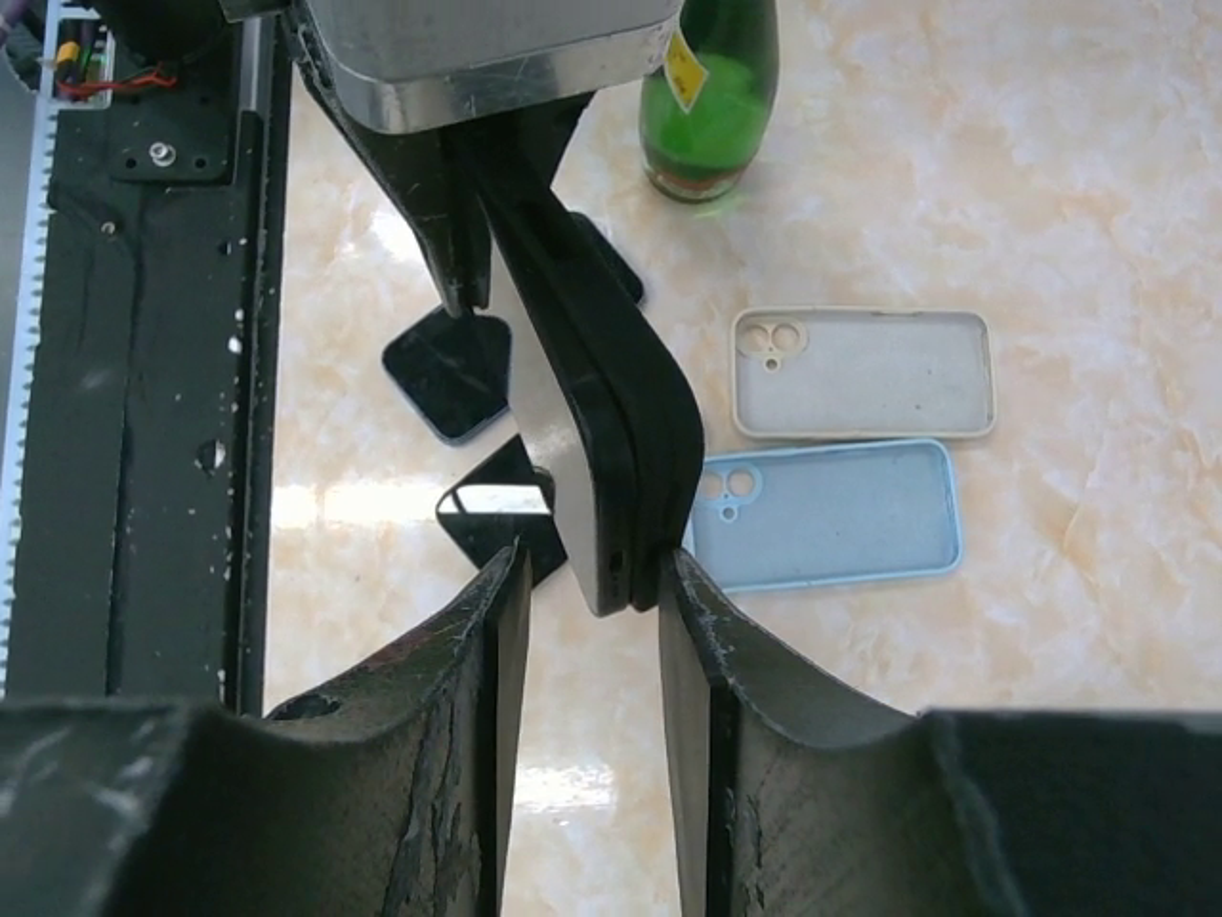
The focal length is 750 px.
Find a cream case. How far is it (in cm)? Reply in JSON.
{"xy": [871, 373], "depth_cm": 43.1}
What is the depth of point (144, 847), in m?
0.03
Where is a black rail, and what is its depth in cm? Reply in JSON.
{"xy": [136, 421], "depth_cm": 41.9}
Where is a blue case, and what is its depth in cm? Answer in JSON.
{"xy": [829, 514], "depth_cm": 41.9}
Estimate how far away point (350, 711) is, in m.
0.07
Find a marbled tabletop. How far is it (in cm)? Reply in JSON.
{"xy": [1089, 209], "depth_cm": 44.9}
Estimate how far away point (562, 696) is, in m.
0.41
